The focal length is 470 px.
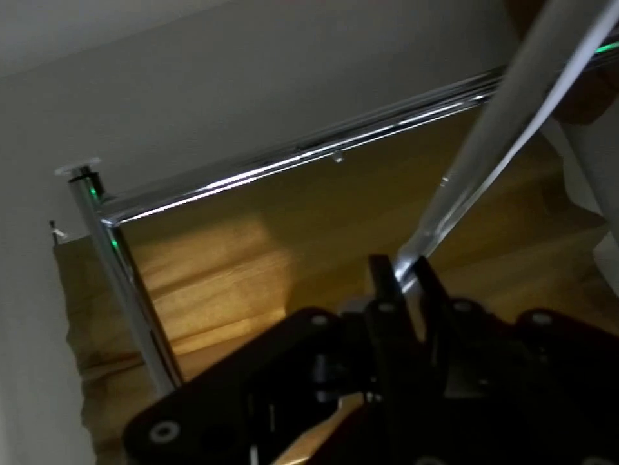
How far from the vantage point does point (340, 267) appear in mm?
1490

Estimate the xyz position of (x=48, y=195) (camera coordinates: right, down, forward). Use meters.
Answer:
(-0.924, -0.131, 1.678)

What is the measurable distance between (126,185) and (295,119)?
2.059 ft

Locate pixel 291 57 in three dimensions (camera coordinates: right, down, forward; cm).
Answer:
(-6.2, -61.0, 165.0)

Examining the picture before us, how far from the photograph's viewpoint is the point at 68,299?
1.529m

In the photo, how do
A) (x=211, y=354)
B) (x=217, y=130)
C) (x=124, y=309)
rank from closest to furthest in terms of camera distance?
1. (x=124, y=309)
2. (x=211, y=354)
3. (x=217, y=130)

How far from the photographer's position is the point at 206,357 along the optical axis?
147.1cm

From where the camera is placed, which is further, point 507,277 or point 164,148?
point 164,148

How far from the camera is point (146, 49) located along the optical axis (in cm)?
170.7

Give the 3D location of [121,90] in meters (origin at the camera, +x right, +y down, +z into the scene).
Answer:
(-0.672, -0.509, 1.695)

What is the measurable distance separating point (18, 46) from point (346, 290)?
1397 millimetres

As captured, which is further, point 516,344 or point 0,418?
point 0,418

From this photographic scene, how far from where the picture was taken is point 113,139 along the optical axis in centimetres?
167.3

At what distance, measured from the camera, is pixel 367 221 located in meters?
1.504

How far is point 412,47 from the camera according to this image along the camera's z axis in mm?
1619

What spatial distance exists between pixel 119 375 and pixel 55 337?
307 mm

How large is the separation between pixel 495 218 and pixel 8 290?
167.2 cm

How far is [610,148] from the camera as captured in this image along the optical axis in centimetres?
156.2

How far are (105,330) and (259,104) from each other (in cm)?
89.8

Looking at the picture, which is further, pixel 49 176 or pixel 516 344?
pixel 49 176

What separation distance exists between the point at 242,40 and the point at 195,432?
5.766 ft

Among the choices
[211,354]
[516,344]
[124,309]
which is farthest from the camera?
[211,354]

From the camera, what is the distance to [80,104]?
1.705 metres
